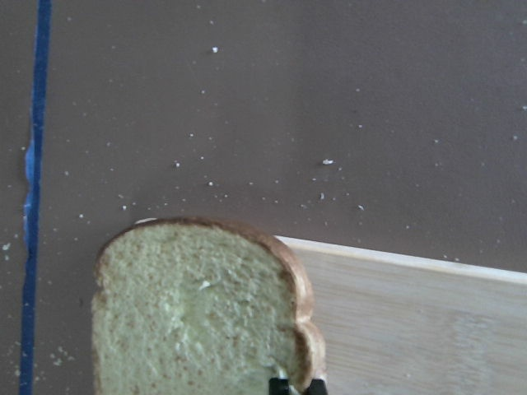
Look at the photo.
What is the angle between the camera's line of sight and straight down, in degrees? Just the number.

16

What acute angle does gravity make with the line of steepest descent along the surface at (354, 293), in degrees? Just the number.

87

